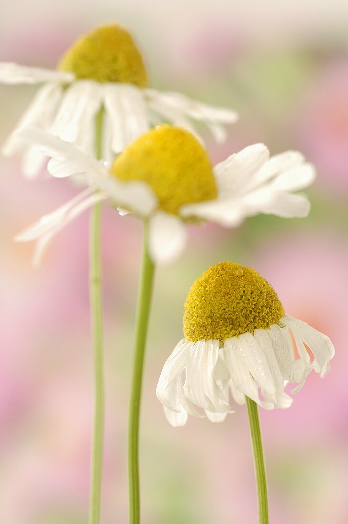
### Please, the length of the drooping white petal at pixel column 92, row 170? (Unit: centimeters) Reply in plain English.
The object referred to as the drooping white petal at pixel column 92, row 170 is roughly 1.2 centimeters long.

